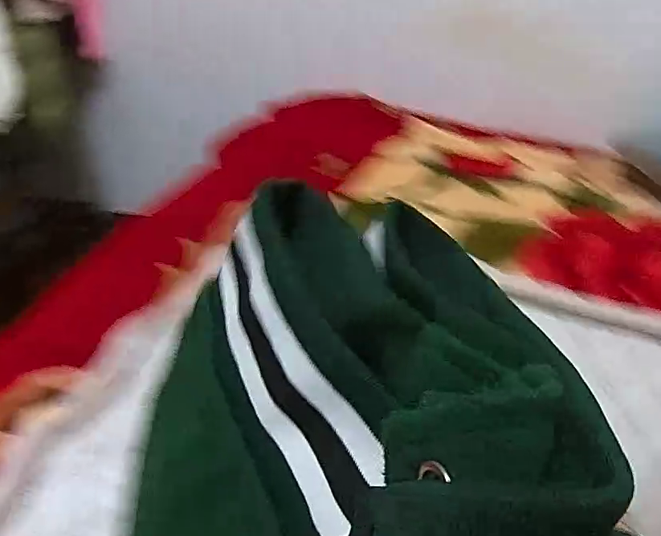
How much distance separates the camera from pixel x=60, y=416?
About 388 mm.
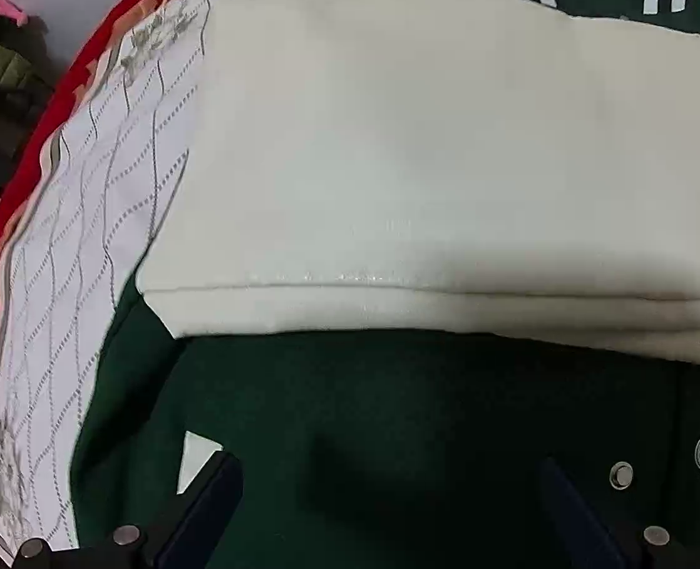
How much distance separates the camera from pixel x=603, y=203?
About 106 mm.
